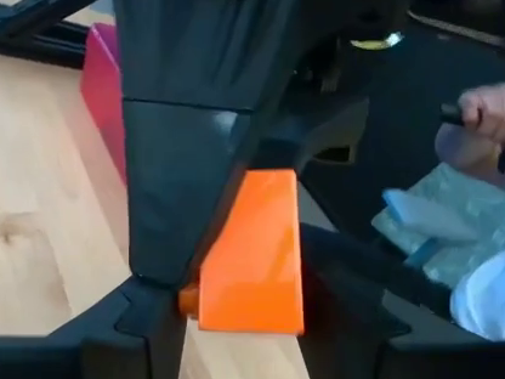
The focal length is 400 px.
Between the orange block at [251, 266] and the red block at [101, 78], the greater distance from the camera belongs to the red block.
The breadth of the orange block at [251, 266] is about 1.8 centimetres.
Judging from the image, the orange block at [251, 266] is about 3.3 centimetres long.
